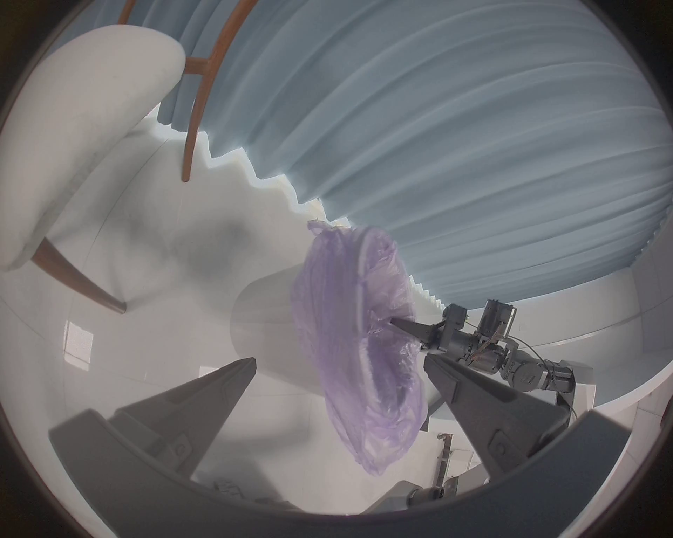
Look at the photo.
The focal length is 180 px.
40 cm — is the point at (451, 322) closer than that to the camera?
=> yes
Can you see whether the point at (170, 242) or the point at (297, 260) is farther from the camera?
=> the point at (297, 260)
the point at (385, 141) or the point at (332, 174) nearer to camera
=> the point at (385, 141)
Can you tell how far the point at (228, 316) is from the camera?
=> 48.3 cm
